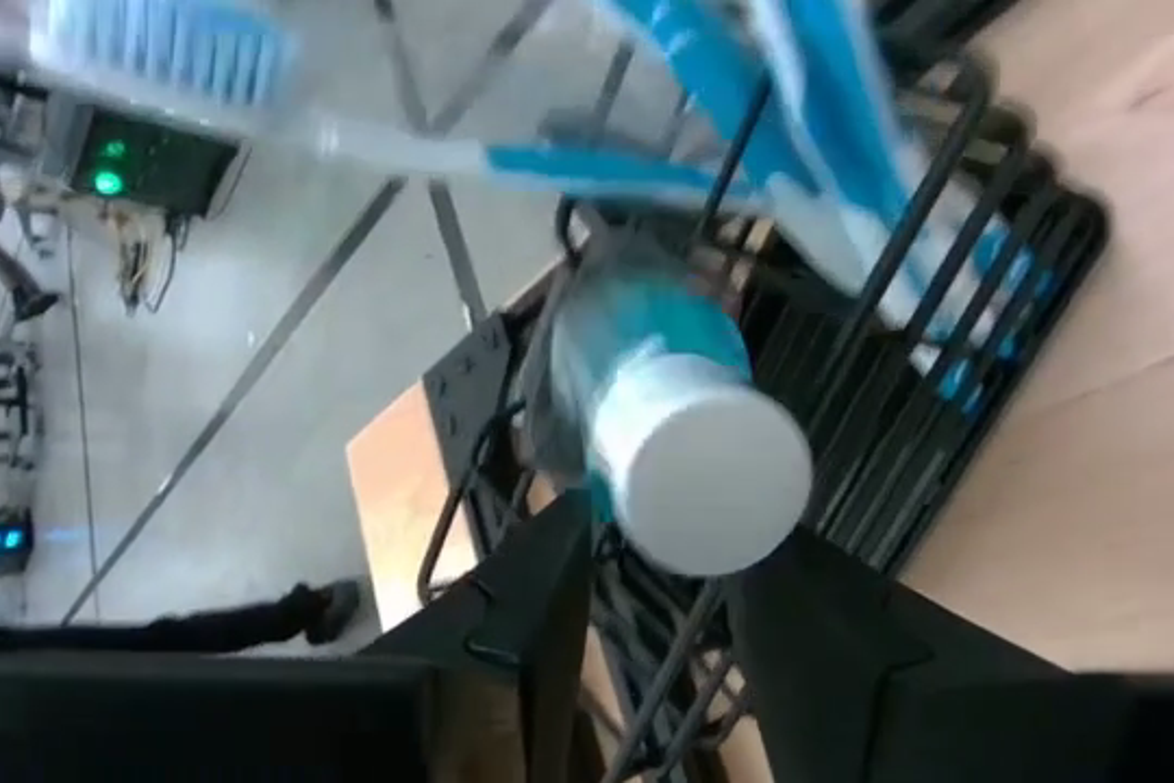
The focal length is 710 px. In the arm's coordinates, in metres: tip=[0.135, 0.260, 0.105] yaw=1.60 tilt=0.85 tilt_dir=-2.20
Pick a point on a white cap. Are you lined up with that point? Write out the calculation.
White cap: at (703, 470)
Where the gripper would land if lowered straight down: (888, 506)
Error right in the image ≈ 0.025 m, ignoring height (the point only appears left of the landing spot because of the viewpoint)
Error up in the image ≈ 0.006 m
Image right, in the arm's axes = (cos(yaw), sin(yaw)) = (cos(1.60), sin(1.60)) = (-0.029, 1.000)
Image up, in the arm's axes = (-sin(yaw), cos(yaw)) = (-1.000, -0.029)
Move = error right · image right + error up · image up = 0.025 · (-0.029, 1.000) + 0.006 · (-1.000, -0.029) = (-0.007, 0.025) m
Target = tip + move = (0.135, 0.260) + (-0.007, 0.025) = (0.128, 0.285) m
Distance to move = √((-0.007)² + 0.025²) = 0.026 m
Lined up (within 0.02 m)? 0.026 ≥ 0.02, so no
